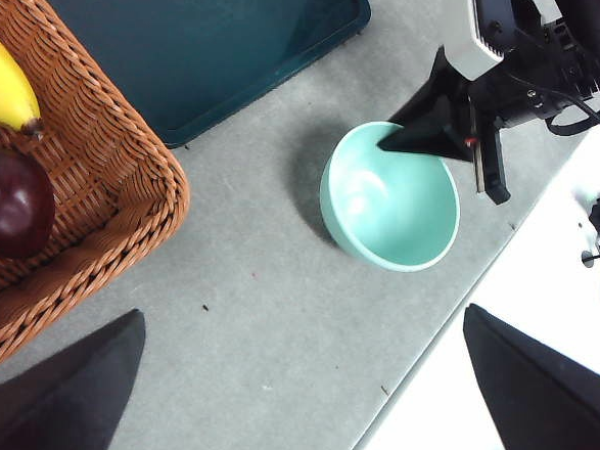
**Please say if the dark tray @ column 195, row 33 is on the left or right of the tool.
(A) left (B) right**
A

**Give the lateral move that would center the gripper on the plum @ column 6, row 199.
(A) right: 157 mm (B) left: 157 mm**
B

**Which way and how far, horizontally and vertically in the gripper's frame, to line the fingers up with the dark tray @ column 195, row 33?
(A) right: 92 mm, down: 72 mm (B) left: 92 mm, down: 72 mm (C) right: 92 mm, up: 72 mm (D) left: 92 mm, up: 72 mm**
D

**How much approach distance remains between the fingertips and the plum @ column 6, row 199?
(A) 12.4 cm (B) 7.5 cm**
A

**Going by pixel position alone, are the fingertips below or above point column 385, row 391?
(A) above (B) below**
A

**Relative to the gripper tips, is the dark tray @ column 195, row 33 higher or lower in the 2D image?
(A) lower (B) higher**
B

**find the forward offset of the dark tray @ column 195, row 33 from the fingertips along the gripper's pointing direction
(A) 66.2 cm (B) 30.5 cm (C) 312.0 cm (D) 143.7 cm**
B

